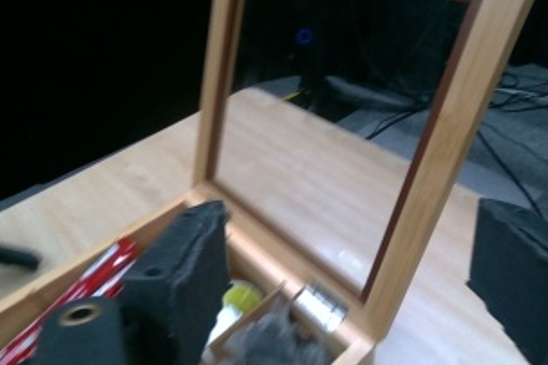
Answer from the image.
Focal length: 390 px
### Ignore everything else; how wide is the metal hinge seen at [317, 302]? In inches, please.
0.8 in.

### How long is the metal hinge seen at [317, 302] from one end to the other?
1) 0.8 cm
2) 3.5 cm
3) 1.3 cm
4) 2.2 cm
2) 3.5 cm

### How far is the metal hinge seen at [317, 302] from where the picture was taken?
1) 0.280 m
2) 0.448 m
1) 0.280 m

